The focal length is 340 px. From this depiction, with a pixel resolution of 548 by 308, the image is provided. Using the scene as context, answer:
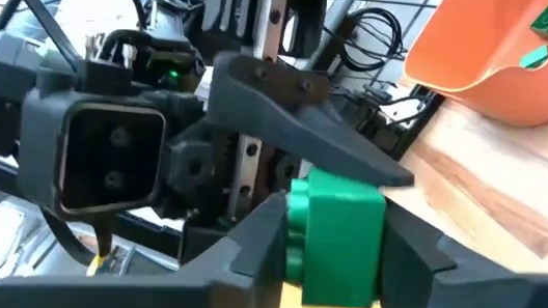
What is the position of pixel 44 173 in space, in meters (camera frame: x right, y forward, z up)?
(-0.092, 0.138, -0.008)

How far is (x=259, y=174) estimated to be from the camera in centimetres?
17.5

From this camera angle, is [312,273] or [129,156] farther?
[129,156]

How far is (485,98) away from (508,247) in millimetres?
161

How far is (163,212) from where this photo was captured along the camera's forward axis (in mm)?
168

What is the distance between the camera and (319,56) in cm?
90.0

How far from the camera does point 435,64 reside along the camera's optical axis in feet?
1.554

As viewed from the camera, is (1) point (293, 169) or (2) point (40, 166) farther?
(1) point (293, 169)

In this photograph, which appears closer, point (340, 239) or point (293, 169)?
point (340, 239)

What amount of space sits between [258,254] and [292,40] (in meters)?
0.137

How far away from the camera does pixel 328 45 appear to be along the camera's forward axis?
35.34 inches

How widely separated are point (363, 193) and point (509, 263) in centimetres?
34.4

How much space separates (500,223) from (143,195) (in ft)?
1.244

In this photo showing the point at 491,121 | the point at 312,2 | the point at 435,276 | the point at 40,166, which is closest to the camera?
the point at 435,276

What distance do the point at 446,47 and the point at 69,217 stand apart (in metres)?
0.505

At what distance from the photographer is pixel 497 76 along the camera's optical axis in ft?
1.028

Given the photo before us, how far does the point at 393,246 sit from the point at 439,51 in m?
0.479

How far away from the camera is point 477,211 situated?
395 millimetres

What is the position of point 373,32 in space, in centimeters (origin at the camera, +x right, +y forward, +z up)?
(42.2, 140.4, 51.6)

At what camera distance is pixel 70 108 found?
0.434 ft

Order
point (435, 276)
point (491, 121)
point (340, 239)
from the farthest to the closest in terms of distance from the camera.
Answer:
point (491, 121)
point (340, 239)
point (435, 276)

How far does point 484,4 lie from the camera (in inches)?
17.90

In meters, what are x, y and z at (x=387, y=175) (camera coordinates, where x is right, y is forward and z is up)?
(0.035, 0.101, -0.007)
